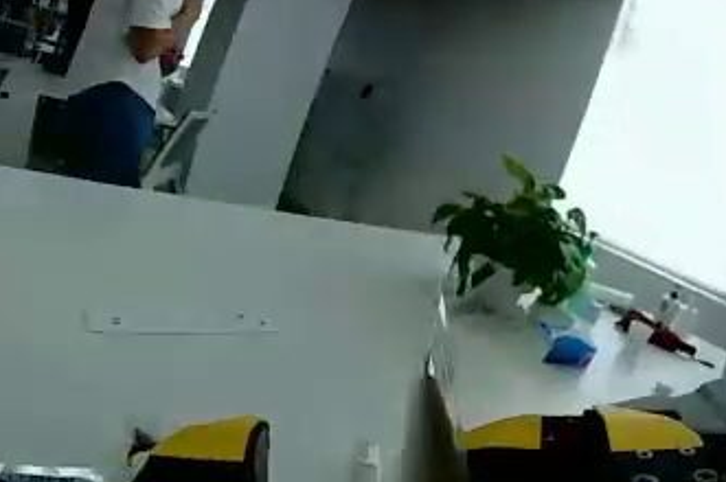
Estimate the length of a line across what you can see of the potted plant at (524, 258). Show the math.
Real span ≈ 34.7 cm
Opposite edges: (475, 193), (558, 303)
Span in the image = sqrt((558 - 475)^2 + (303 - 193)^2) = 138 px
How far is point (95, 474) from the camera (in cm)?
26.2
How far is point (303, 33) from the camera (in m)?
2.931
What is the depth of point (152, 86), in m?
1.081
